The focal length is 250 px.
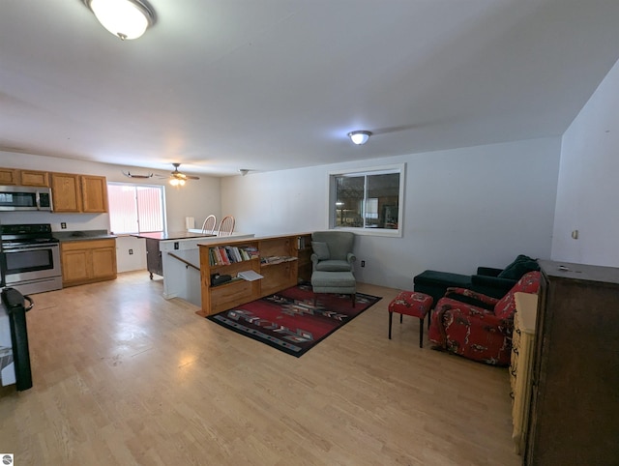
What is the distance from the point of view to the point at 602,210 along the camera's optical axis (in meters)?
1.84

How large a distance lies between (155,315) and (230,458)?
260 cm

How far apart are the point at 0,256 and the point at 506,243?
609cm

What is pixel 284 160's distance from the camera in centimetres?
513

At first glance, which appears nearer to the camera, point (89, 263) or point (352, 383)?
point (352, 383)

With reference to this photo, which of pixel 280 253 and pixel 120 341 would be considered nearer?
pixel 120 341

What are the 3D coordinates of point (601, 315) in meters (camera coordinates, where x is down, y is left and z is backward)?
(0.36, -1.26, -1.09)

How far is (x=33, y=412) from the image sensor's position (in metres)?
1.83

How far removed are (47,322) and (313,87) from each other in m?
4.31

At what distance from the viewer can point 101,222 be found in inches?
216

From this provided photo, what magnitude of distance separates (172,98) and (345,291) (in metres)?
3.11

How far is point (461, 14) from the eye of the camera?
4.26 ft

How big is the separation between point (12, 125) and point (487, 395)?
5.66 meters

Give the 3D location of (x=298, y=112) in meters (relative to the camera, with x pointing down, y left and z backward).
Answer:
(-1.25, 0.12, -2.62)

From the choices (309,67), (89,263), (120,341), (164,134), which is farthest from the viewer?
(89,263)

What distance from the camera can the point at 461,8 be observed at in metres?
1.25

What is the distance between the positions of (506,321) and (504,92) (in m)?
2.00

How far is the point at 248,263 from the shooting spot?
4.08 m

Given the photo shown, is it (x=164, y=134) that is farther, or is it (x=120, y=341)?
(x=164, y=134)

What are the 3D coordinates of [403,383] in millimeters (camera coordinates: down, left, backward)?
(1299, -814, -2176)

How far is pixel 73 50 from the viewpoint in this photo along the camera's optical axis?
158 centimetres

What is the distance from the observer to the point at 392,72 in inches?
73.0

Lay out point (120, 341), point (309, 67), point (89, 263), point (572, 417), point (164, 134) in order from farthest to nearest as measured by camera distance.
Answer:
point (89, 263) → point (164, 134) → point (120, 341) → point (309, 67) → point (572, 417)
